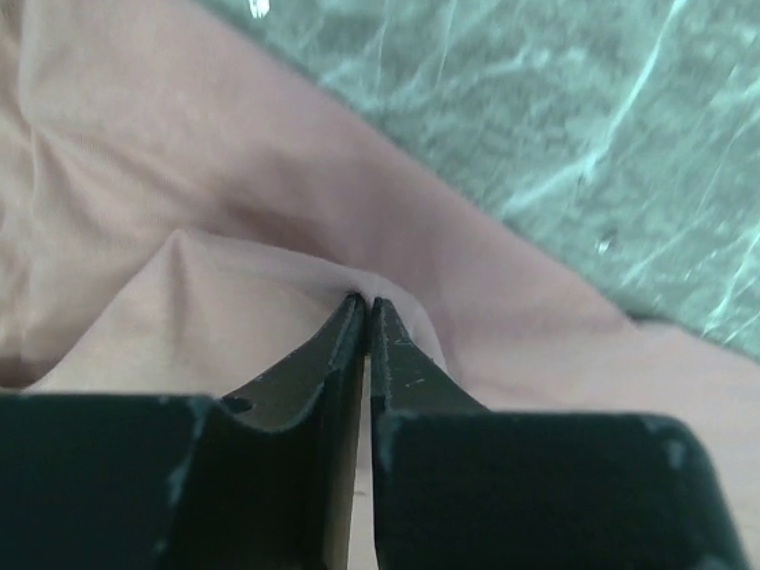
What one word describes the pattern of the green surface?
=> Marbled
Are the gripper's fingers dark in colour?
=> Yes, the gripper's fingers are dark.
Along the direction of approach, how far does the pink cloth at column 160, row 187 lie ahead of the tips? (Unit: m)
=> ~0.052 m
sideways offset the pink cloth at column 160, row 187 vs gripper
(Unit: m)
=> left: 0.075 m
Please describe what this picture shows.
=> A dark two-fingered gripper is positioned at a fold of pale pink fabric that lies on a green surface with white veins.
